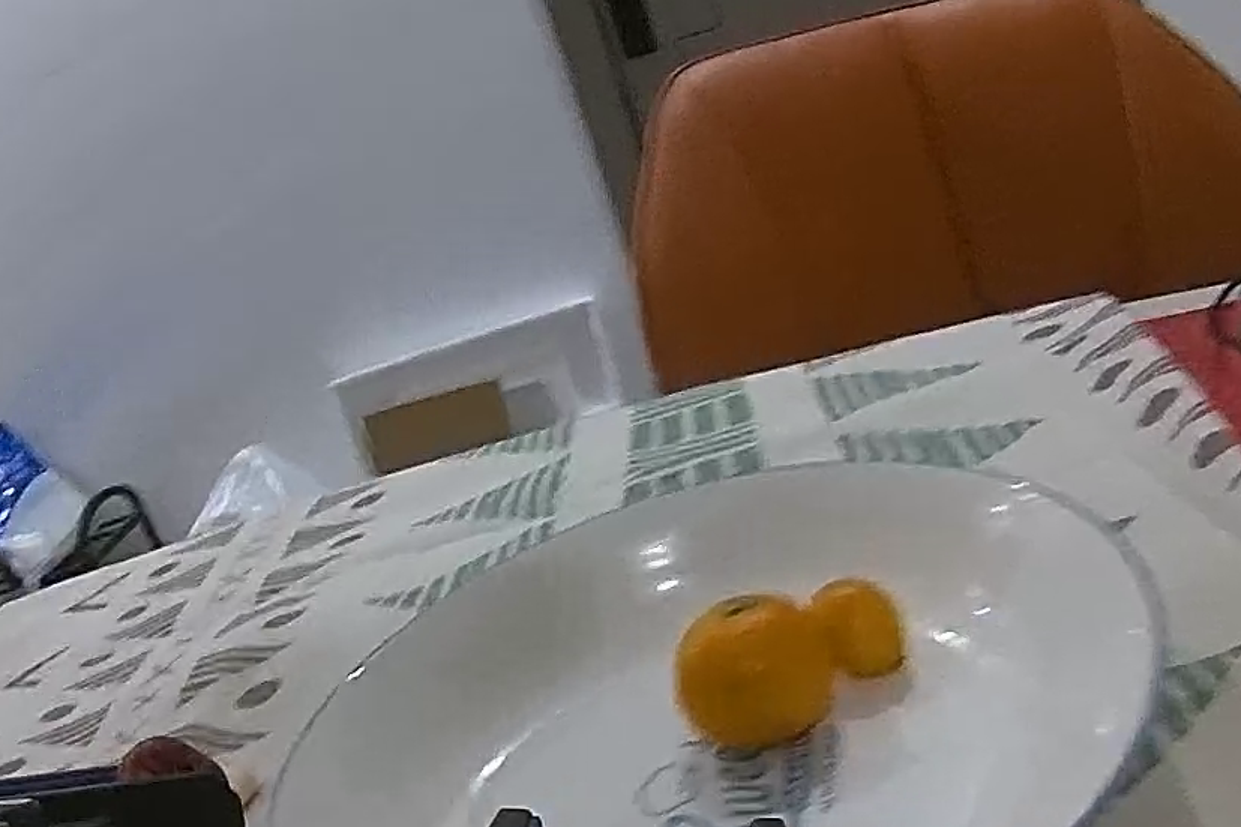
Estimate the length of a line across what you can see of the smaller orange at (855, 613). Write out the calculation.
Actual size ~ 2.7 cm
Opposite edges: (837, 580), (888, 673)
Size in pixels = sqrt((888 - 837)**2 + (673 - 580)**2) = 106 px
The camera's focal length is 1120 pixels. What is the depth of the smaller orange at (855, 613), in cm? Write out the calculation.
Distance = focal length * actual size / size in pixels = 1120 * 2.7 / 106 = 28.5 cm
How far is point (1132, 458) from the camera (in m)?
0.330
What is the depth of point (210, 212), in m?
1.694
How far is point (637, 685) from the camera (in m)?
0.310
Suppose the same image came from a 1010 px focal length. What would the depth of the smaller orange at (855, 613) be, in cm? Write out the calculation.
Distance = focal length * actual size / size in pixels = 1010 * 2.7 / 106 = 25.7 cm
